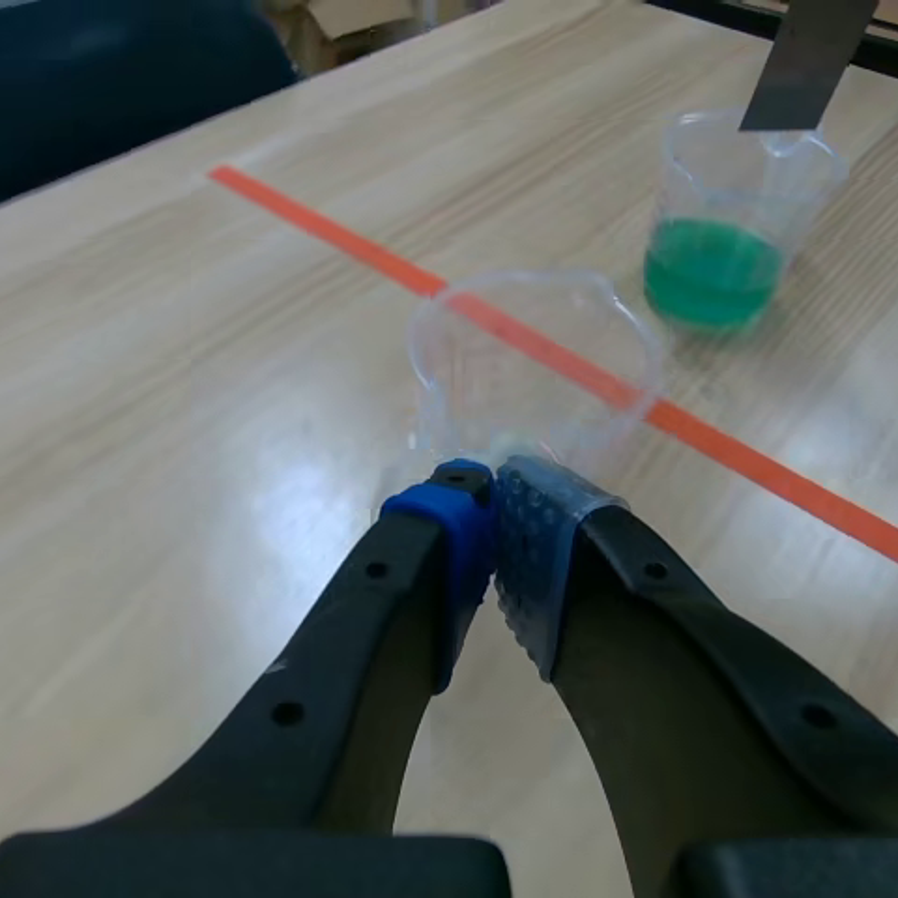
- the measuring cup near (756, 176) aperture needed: 7.6 cm
